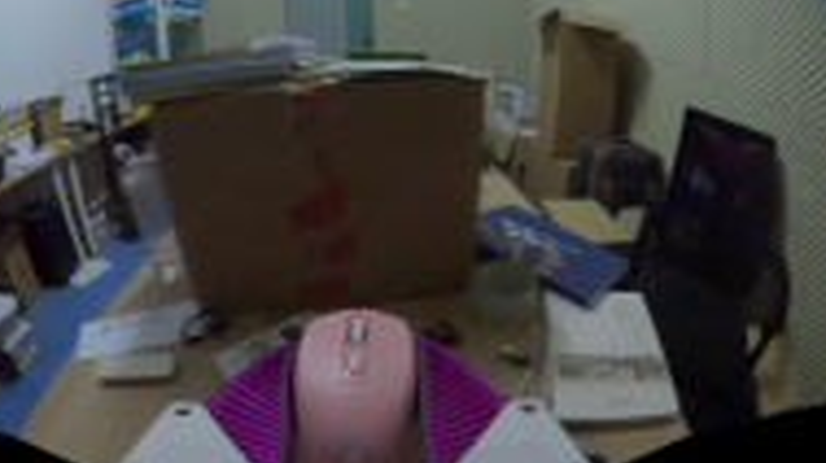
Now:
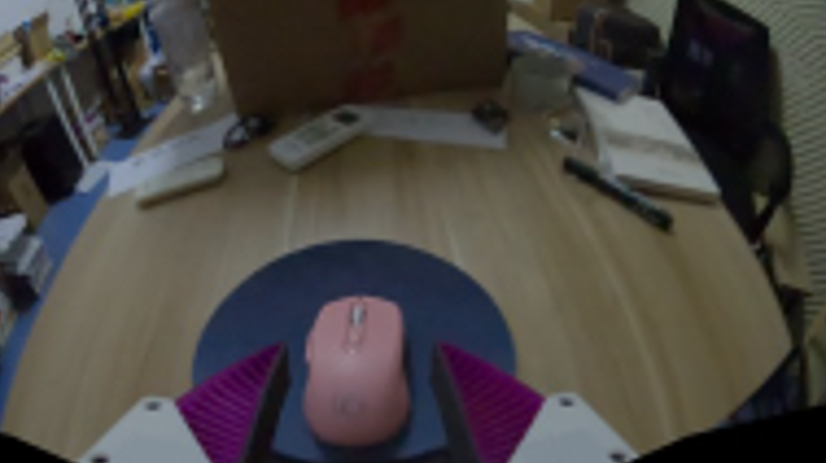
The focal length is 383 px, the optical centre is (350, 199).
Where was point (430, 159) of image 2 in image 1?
hidden
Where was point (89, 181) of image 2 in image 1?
[84, 276]
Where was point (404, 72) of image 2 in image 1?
[360, 282]
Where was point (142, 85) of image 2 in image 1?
hidden
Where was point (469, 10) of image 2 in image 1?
[432, 222]
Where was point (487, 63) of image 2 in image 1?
[450, 271]
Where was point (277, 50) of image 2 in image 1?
[233, 255]
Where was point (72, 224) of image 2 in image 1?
[61, 316]
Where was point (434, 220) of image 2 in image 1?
out of view
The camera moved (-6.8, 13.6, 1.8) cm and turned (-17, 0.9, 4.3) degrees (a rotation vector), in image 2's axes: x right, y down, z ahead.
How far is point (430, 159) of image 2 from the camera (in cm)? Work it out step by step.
Same point in image 1: hidden, so can't triangulate
Depth ~ 41.9 cm
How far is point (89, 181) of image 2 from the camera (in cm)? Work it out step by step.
Same point in image 1: (84, 276)
Lens distortion: too large to triangulate
Depth ~ 188.1 cm
